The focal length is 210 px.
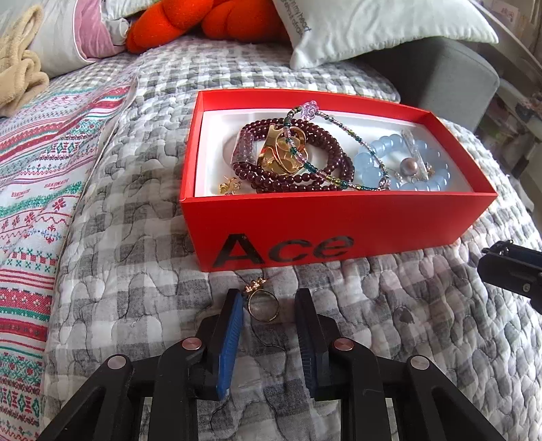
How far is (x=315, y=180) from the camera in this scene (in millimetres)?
119

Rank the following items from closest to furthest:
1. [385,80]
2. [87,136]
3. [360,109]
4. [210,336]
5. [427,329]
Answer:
[210,336] < [427,329] < [360,109] < [87,136] < [385,80]

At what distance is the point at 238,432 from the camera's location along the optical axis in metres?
0.081

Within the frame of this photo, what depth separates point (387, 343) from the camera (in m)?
0.113

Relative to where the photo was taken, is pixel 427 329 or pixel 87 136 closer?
pixel 427 329

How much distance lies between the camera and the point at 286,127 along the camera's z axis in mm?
107

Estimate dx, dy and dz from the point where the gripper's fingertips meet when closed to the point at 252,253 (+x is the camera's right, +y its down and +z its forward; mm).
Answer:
(-9, -23, -11)

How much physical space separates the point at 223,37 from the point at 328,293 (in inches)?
23.90

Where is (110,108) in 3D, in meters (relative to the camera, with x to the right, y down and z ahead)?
(-0.228, -0.170, 0.270)

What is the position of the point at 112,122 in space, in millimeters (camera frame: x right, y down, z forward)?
(-189, -126, 233)

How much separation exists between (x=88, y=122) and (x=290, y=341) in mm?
361

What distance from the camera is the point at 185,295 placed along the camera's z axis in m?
0.120

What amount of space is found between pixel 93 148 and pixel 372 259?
30.1cm

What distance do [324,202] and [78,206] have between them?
0.195 m

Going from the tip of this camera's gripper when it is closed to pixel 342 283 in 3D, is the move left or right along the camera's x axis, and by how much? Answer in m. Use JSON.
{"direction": "right", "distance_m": 0.039}

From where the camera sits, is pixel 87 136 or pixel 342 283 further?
pixel 87 136

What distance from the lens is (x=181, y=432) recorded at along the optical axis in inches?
1.61

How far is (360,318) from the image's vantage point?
0.122 metres

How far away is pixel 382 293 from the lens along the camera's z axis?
0.430 feet

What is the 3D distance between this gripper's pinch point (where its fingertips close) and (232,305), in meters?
0.032

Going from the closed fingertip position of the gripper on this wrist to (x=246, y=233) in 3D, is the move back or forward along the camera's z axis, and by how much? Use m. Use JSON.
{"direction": "back", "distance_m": 0.026}

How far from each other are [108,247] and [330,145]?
148mm

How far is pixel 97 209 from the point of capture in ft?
0.491

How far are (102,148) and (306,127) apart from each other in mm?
229

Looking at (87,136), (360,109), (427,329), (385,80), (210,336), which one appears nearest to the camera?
(210,336)

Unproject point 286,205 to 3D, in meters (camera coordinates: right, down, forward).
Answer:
(0.005, -0.008, 0.093)

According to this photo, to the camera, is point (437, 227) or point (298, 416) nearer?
point (298, 416)
